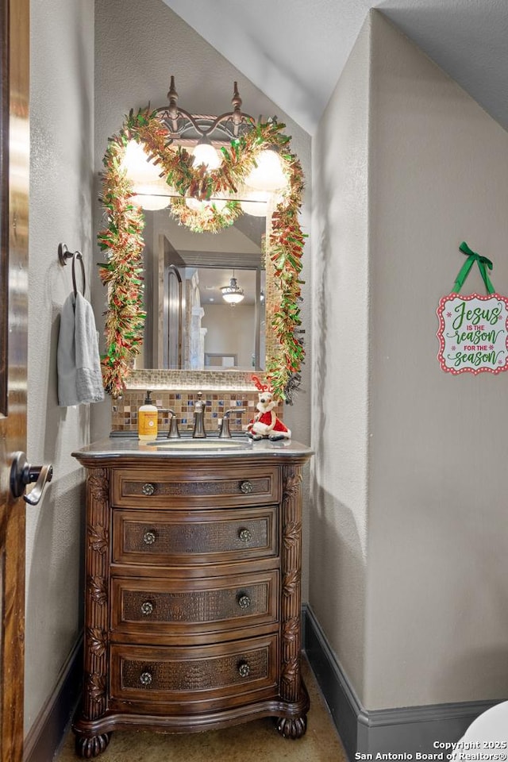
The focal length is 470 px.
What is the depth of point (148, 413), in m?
1.995
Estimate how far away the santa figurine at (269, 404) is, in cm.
202.0
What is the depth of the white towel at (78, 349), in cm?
161.5
